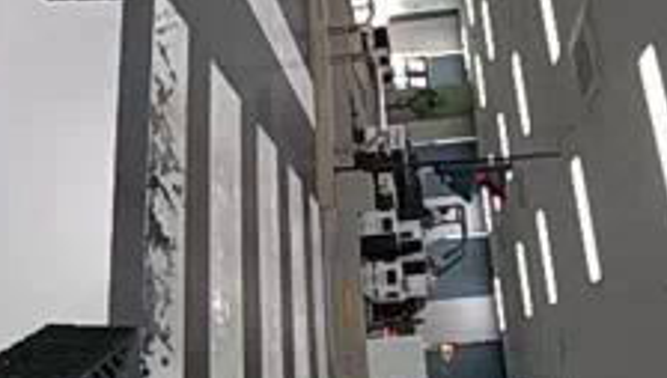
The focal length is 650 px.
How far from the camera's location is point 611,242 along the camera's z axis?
18.419 ft

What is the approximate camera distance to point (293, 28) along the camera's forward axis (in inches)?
242.73

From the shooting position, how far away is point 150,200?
2570mm

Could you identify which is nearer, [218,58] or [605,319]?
[218,58]

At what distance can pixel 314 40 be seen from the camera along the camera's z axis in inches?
276.97

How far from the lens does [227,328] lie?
3.379 metres

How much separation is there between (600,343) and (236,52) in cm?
466.0

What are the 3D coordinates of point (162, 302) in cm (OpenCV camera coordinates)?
(-66.9, 44.2, 259.8)

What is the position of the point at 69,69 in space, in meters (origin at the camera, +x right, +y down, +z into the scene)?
(-0.243, -0.111, 0.604)

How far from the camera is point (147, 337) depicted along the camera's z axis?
2.451 metres

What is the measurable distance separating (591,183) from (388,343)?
3.709m

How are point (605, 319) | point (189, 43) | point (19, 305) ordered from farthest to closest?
point (605, 319) → point (189, 43) → point (19, 305)

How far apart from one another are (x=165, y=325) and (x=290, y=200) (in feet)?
8.655

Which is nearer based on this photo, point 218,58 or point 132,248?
point 132,248

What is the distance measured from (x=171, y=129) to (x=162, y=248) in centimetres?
53.8

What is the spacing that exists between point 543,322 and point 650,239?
4959 millimetres

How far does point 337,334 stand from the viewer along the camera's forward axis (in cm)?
687.9

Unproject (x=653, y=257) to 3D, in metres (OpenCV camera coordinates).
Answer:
(2.319, 0.496, 4.592)

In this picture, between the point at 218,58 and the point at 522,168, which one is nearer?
the point at 218,58

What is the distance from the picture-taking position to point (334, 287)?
698.6cm

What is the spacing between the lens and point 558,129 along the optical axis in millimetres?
7082

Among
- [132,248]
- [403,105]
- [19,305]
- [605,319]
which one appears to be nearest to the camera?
[19,305]

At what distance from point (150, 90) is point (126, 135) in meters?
0.324
